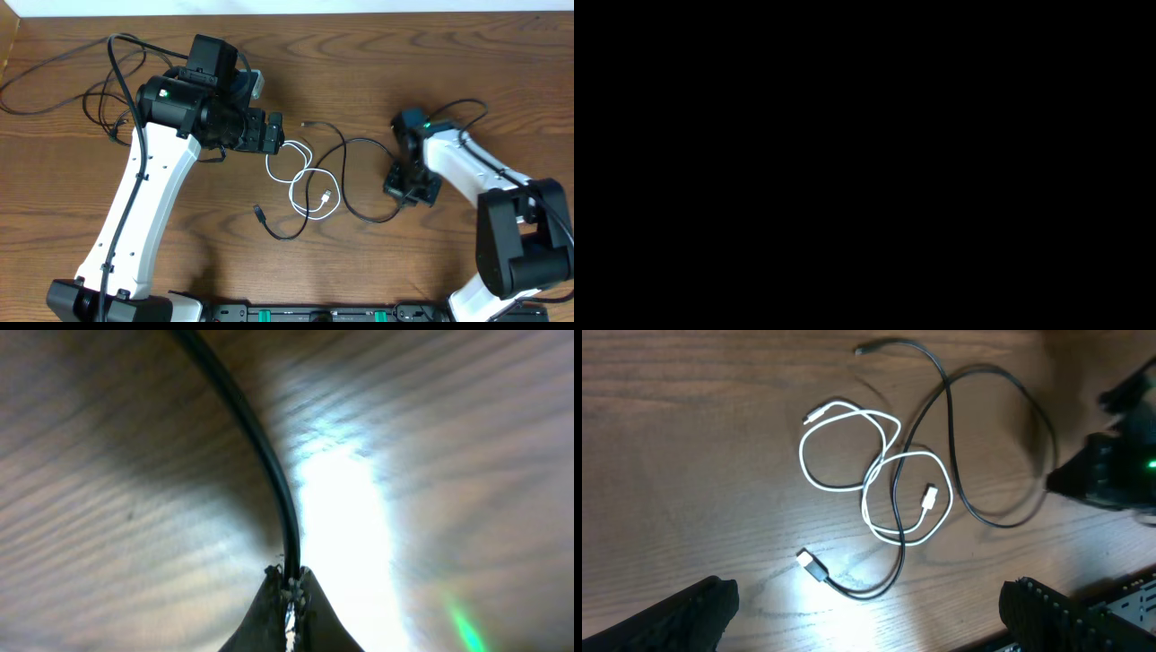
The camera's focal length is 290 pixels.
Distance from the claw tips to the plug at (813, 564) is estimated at 24.4 cm.
